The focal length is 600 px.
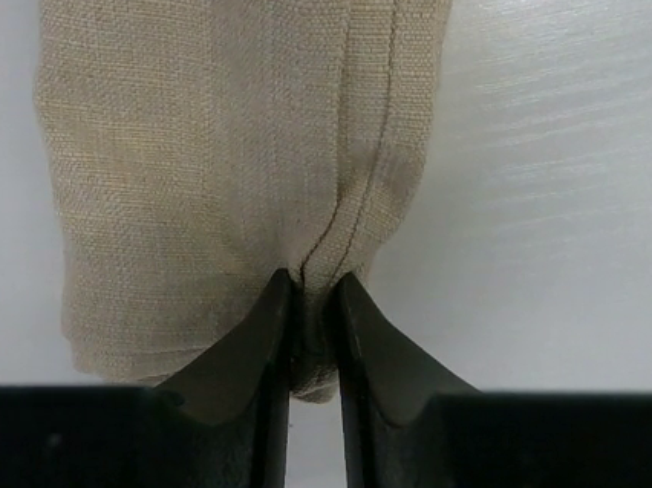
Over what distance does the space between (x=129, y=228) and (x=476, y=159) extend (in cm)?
8.2

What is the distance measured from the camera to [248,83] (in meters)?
0.127

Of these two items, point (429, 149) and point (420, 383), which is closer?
point (420, 383)

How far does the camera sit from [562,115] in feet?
0.438

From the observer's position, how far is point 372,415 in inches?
2.74

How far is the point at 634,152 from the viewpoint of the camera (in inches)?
5.30

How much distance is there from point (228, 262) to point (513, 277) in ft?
0.229

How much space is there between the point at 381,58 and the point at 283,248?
0.047 meters

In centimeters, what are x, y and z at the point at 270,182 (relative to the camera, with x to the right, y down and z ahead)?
(-1.2, -1.4, 13.2)

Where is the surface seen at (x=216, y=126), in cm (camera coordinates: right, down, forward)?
(-2.4, -2.6, 13.2)

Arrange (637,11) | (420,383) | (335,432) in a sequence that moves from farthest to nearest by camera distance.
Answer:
(335,432), (637,11), (420,383)

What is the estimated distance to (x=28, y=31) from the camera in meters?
0.140

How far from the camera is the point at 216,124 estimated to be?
132 millimetres

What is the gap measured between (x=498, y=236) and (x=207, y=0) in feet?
0.281

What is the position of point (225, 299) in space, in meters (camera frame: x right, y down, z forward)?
(-0.024, 0.013, 0.146)

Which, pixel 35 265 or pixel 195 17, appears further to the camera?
pixel 35 265

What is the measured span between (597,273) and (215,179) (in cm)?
9.4

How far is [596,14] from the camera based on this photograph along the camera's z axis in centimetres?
12.5

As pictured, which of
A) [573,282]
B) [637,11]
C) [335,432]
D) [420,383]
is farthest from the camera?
[335,432]

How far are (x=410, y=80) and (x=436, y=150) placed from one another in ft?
0.065

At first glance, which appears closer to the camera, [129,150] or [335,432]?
[129,150]

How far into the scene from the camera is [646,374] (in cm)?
15.5

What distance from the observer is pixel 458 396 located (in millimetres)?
39
